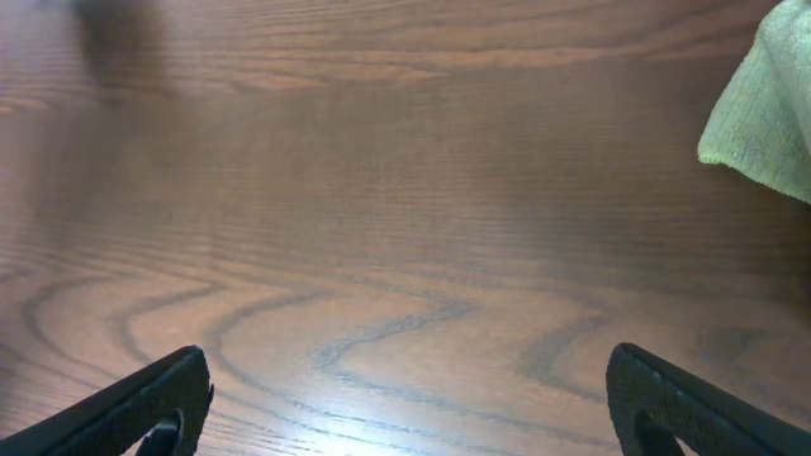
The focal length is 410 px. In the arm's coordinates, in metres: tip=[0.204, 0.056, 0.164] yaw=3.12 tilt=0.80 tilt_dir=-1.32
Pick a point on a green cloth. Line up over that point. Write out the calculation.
Green cloth: at (755, 137)
Going straight down, the gripper lands at: (479, 370)
Error right in the picture ~ 0.169 m
Error up in the picture ~ 0.130 m
Picture right, in the arm's axes = (cos(yaw), sin(yaw)) = (cos(3.12), sin(3.12)) = (-1.000, 0.022)
Picture up, in the arm's axes = (-sin(yaw), cos(yaw)) = (-0.022, -1.000)
Move = error right * picture right + error up * picture up = 0.169 * (-1.000, 0.022) + 0.130 * (-0.022, -1.000) = (-0.172, -0.126) m
New position = tip + move = (0.204, 0.056) + (-0.172, -0.126) = (0.032, -0.070) m
Distance to move = sqrt((-0.172)**2 + (-0.126)**2) = 0.213 m
Lined up already (within 0.02 m)? 0.213 >= 0.02, so no
